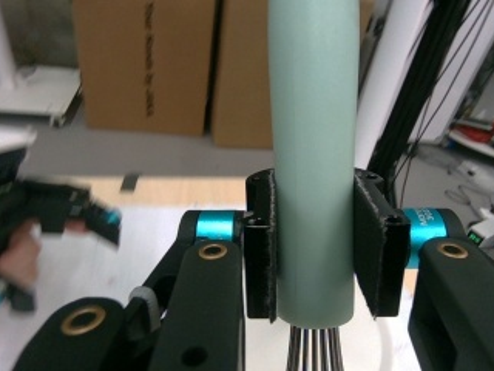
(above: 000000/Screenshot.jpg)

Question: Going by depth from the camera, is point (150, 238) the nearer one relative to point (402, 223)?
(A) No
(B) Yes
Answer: A

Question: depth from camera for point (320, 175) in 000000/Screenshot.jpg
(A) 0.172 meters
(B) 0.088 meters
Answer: B

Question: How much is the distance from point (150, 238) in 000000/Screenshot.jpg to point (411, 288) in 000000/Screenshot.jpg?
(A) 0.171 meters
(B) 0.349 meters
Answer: B

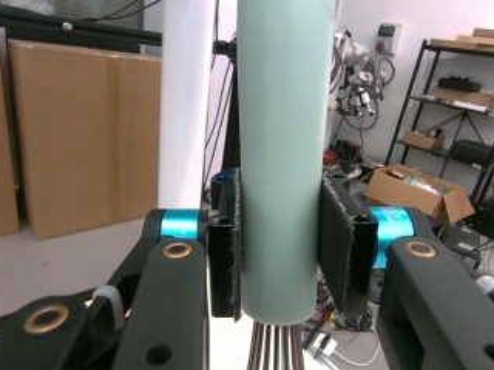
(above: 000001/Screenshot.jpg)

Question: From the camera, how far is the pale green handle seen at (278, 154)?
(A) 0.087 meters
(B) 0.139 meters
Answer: A

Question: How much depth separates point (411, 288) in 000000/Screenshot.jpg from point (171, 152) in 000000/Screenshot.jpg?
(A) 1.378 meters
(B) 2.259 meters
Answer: A

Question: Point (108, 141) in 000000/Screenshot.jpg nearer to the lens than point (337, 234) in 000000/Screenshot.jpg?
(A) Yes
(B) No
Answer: B

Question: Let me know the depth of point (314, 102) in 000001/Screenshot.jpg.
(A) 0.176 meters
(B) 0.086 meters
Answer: B

